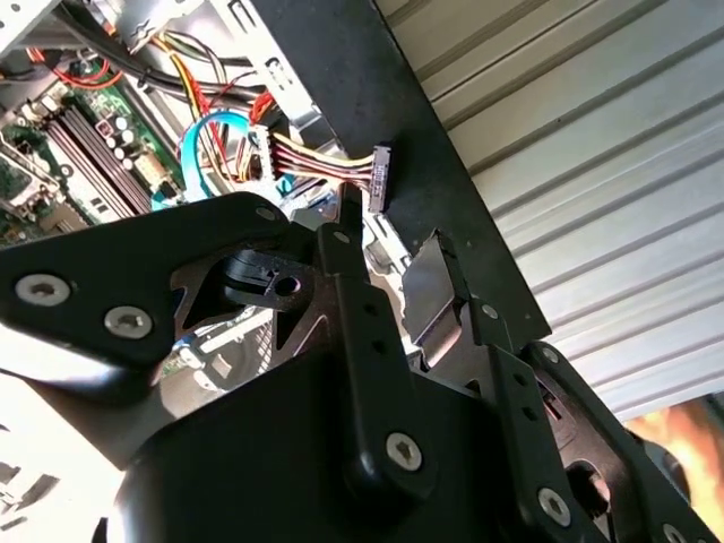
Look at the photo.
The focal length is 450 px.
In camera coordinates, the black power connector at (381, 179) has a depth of 15.7 centimeters.
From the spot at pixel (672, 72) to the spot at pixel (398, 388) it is 34.0 centimeters.
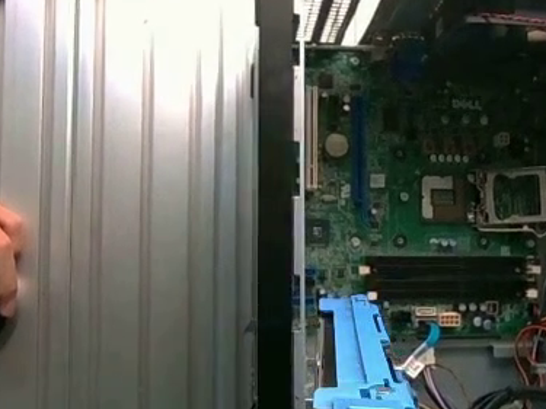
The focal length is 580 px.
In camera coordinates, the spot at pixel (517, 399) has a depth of 43.5 centimeters.
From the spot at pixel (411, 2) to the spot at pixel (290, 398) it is 28.0 centimeters.
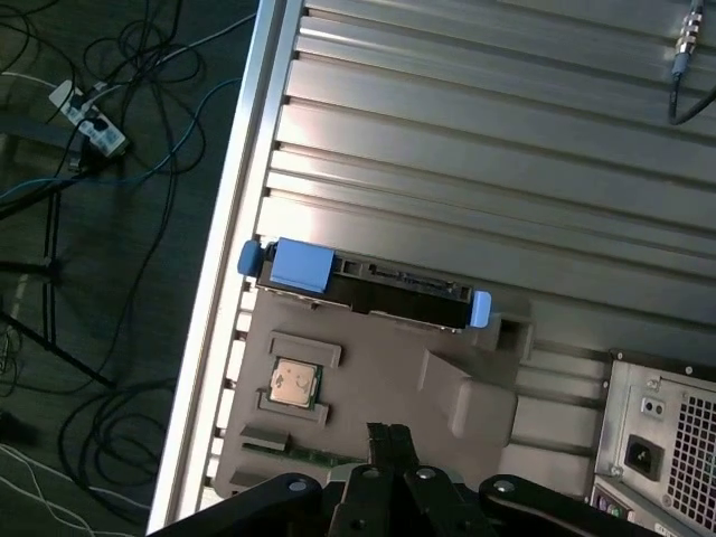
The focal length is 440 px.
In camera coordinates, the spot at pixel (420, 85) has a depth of 37.2 centimeters.
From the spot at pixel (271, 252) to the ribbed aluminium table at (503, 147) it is 24.4 centimeters.
